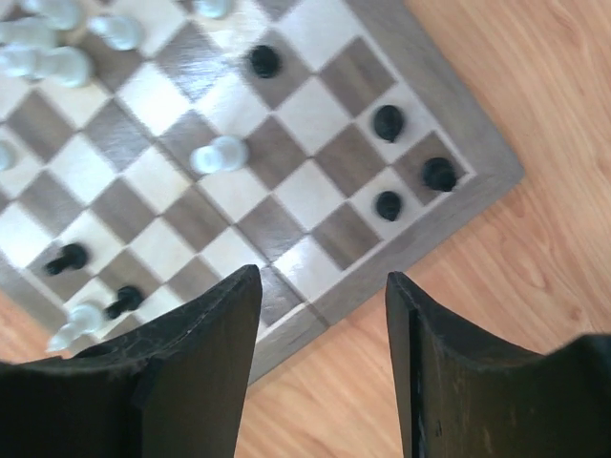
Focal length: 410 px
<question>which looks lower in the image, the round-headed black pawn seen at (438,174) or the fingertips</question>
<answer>The fingertips</answer>
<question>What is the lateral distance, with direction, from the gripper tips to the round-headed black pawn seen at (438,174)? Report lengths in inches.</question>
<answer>Right: 2.3 inches</answer>
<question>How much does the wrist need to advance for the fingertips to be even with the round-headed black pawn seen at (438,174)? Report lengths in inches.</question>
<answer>About 2.9 inches</answer>
